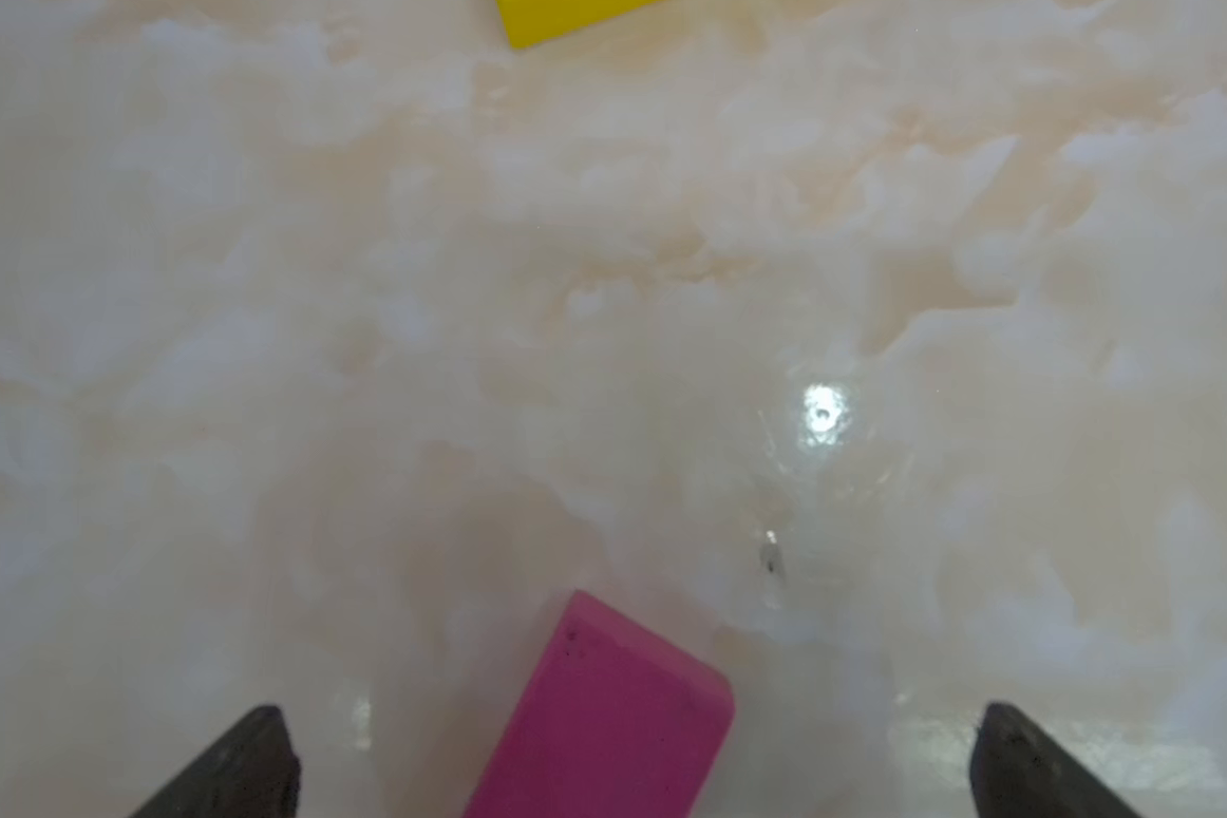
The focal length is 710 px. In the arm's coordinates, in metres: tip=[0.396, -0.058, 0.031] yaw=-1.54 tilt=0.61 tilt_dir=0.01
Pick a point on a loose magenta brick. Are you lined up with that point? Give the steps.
Loose magenta brick: pixel (576, 811)
Where the gripper would land, going straight down: (637, 728)
Offset right in the picture ~ -0.008 m
Offset up in the picture ~ -0.011 m
Picture right, in the arm's axes = (cos(yaw), sin(yaw)) = (cos(-1.54), sin(-1.54)) = (0.031, -1.000)
Picture up, in the arm's axes = (-sin(yaw), cos(yaw)) = (1.000, 0.031)
Move = offset right * picture right + offset up * picture up = -0.008 * (0.031, -1.000) + (-0.011) * (1.000, 0.031) = (-0.011, 0.008) m
New position = tip + move = (0.396, -0.058) + (-0.011, 0.008) = (0.385, -0.050) m
Distance to move = sqrt((-0.011)**2 + 0.008**2) = 0.014 m
Lined up (within 0.02 m)? 0.014 < 0.02, so yes
